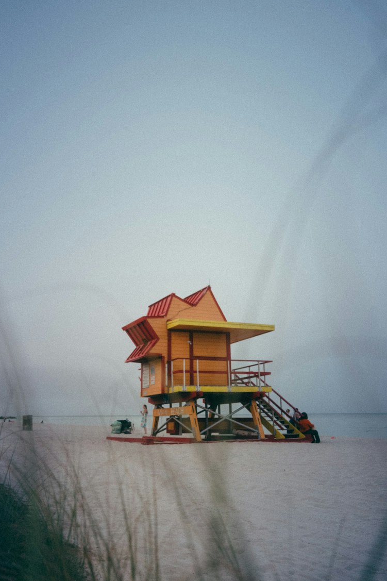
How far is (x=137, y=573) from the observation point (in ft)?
12.2

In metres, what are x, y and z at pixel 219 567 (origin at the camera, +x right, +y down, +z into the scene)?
(0.28, 2.92, 4.29)

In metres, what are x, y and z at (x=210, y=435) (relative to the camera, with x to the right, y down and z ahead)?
(0.75, 6.58, 18.68)

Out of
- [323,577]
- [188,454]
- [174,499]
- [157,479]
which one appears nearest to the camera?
[323,577]

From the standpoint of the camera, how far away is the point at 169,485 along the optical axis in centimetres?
274

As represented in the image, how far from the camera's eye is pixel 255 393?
719 inches

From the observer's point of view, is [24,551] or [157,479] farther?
[157,479]

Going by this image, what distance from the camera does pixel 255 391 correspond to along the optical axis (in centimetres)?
1806

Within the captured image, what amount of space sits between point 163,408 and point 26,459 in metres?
17.2

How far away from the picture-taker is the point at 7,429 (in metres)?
3.23

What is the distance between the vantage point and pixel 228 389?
1726 cm

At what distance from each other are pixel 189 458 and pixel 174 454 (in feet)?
2.80

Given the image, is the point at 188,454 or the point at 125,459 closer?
the point at 125,459

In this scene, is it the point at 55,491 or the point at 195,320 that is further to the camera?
the point at 195,320

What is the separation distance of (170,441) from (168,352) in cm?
363

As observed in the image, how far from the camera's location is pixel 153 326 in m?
17.9

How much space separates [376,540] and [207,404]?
51.5 feet

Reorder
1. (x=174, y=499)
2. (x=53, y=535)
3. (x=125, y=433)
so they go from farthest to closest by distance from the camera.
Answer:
1. (x=125, y=433)
2. (x=174, y=499)
3. (x=53, y=535)

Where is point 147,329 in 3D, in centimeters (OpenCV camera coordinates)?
(-196, 177, 1796)

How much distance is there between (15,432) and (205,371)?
16.1 metres

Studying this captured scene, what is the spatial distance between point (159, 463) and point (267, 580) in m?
8.02

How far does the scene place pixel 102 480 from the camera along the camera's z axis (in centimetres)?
855

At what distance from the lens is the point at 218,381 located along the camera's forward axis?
18.4 meters
